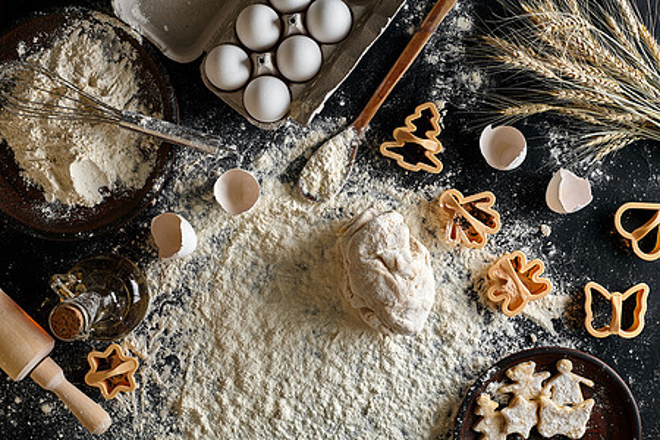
Query: How much is the distance from the white egg located at [267, 99] to pixel [446, 153] (cm)? Just the number.
Result: 19.0
Query: How far is the white egg located at [267, 99] from me, looking through this camera (cm)? Just the number.
Result: 84.9
Query: distance pixel [260, 192] and the flour dusted dough located at [386, 273]
Measure in cm. Just the number.
Result: 15.1
Query: Give me the direct distance from pixel [436, 336] to the plastic cookie cutter located at [417, 141]. Measure in cm. Just the number.
Result: 19.1
Query: Find out if the flour dusted dough is farther than 40 cm from the camera
(Y/N)
Result: Y
Query: How much distance separates the camera from the plastic cookie cutter located at [417, 141] (cm)? Just the number.
Result: 89.3
Query: Give the depth of pixel [63, 74] relative to the camera. Measure in cm. Just the number.
Result: 86.6
